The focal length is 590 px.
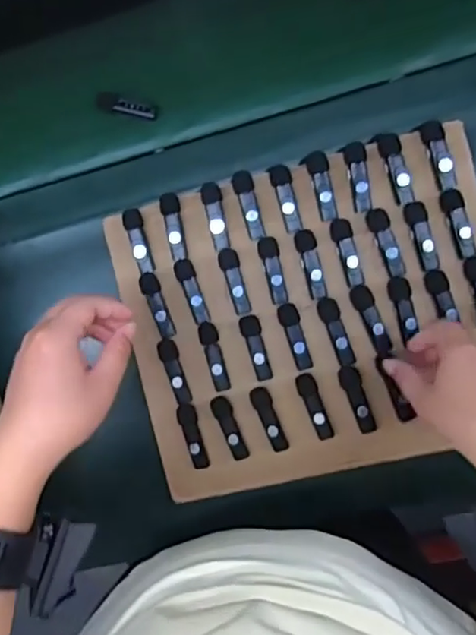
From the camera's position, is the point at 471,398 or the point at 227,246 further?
the point at 227,246

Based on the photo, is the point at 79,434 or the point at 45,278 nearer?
the point at 79,434

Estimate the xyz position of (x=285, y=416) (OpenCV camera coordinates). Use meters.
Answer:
(0.044, 0.095, 0.579)

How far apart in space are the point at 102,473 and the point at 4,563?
1.249ft

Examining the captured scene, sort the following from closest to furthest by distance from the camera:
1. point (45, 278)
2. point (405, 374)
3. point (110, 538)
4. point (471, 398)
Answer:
point (471, 398) < point (405, 374) < point (45, 278) < point (110, 538)

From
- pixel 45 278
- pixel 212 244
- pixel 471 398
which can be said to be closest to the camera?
pixel 471 398

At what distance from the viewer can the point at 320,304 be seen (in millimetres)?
573

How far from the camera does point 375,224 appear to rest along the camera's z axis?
0.568 m

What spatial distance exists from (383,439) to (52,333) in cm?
35.0

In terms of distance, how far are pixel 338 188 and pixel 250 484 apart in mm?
297

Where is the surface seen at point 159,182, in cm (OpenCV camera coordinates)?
(-8.6, -14.6, 62.2)

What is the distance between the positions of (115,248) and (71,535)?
0.283 m

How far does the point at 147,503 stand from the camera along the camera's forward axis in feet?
2.383

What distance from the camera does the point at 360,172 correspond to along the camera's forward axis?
0.566 metres

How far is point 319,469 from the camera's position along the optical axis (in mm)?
589

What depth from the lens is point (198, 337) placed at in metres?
0.576

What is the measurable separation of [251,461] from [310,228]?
23.2 centimetres

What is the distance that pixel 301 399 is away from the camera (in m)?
0.578

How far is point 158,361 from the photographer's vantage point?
576mm

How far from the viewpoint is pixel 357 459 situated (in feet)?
1.929

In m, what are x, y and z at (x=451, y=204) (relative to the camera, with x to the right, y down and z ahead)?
(0.190, -0.103, 0.566)

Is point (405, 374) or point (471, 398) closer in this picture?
point (471, 398)

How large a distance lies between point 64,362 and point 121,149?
328 millimetres
